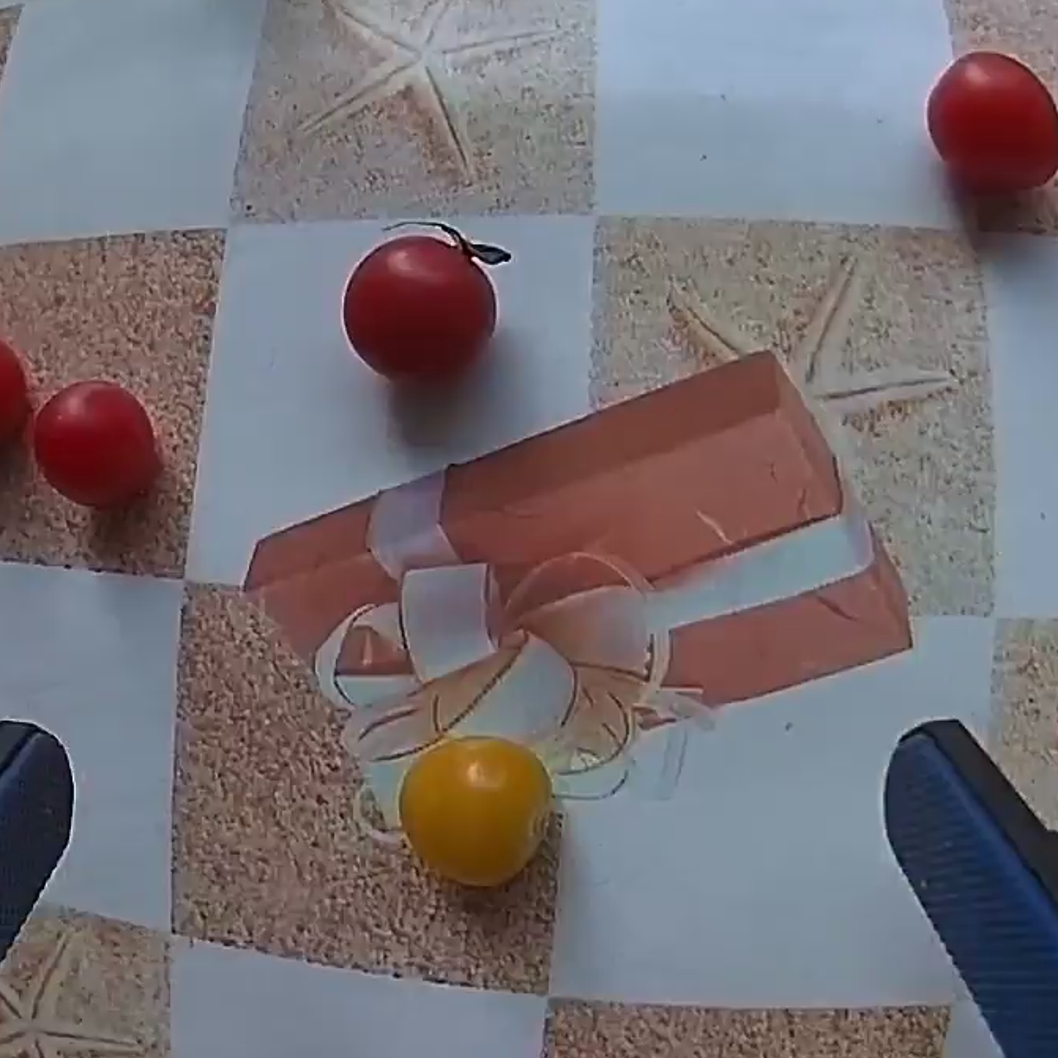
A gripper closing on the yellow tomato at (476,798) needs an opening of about 2.2 cm.
